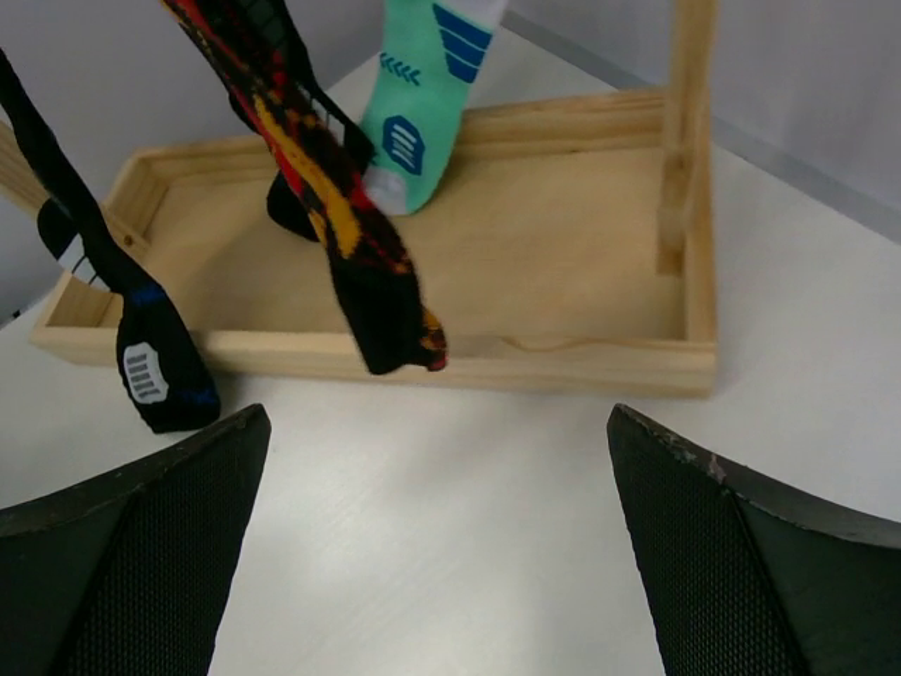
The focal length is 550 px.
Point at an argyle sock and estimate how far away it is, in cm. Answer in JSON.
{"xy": [437, 41], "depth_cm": 41.4}
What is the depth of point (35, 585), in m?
0.067
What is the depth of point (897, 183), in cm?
37.0
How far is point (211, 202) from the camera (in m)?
0.585
